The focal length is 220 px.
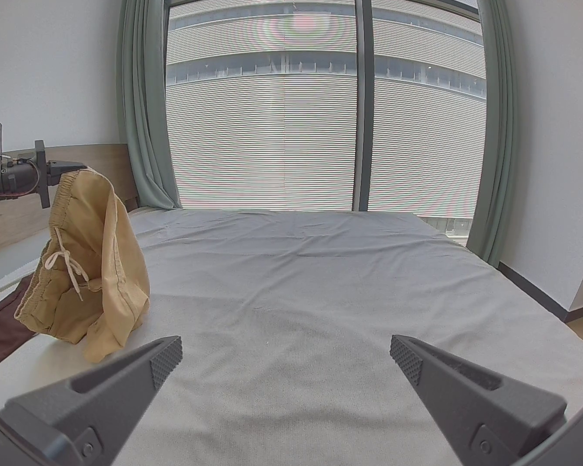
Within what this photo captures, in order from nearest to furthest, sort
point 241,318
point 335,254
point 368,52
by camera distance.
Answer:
point 241,318, point 335,254, point 368,52

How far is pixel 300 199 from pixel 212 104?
2.989 ft

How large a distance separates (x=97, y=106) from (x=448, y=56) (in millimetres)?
2431

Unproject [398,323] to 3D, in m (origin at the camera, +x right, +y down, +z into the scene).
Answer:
(0.246, 0.209, 0.470)

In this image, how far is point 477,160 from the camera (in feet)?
4.405

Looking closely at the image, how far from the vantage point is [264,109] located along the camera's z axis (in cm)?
138.4

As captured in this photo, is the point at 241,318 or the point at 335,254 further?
the point at 335,254

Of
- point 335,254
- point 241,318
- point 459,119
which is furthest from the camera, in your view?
point 459,119

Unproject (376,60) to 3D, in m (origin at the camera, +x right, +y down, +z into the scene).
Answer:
(0.566, -1.122, 1.187)

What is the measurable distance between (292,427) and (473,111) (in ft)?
6.601

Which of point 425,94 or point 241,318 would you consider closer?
point 241,318

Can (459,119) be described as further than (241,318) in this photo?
Yes

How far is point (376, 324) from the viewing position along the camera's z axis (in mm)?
474

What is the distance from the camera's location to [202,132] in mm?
1409

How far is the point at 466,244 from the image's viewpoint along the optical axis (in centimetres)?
146.7

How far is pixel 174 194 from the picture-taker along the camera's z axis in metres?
1.460

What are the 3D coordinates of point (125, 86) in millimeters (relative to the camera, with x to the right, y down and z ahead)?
(-1103, -971, 1100)

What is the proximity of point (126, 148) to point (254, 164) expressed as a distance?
36.89 inches

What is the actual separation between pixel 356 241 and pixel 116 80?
1.895 metres

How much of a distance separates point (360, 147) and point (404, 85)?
21.09 inches

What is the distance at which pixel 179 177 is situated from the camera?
1496 mm

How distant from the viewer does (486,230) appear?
1334 mm

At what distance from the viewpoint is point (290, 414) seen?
11.33 inches
